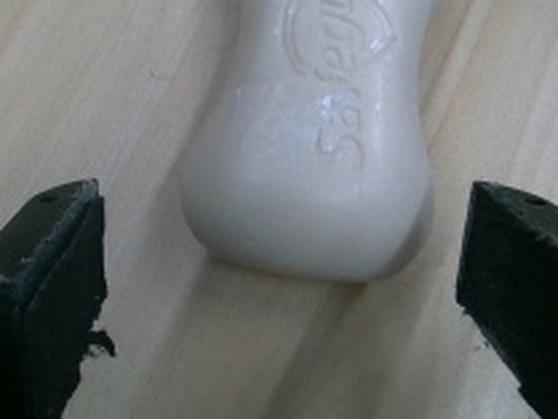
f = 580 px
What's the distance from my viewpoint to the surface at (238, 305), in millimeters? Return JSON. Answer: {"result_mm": 135}
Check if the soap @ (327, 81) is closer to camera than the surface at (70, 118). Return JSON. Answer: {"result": true}
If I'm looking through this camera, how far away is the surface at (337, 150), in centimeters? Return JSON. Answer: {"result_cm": 11.1}
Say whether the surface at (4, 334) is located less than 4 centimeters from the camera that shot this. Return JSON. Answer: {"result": false}
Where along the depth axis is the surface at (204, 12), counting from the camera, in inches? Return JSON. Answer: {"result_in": 5.9}
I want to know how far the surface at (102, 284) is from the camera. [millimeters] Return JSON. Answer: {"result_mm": 99}
